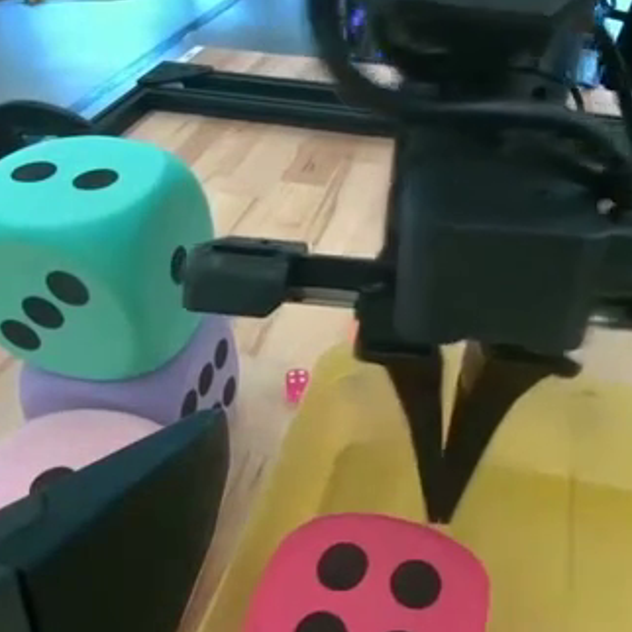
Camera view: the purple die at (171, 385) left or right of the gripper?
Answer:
left
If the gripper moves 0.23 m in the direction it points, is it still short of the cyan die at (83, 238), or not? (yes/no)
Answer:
no
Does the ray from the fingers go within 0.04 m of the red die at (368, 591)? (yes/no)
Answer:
no
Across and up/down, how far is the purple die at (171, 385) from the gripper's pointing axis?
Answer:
left by 0.120 m, down by 0.072 m
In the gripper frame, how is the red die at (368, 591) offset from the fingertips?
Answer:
left by 0.025 m, down by 0.105 m, forward by 0.075 m
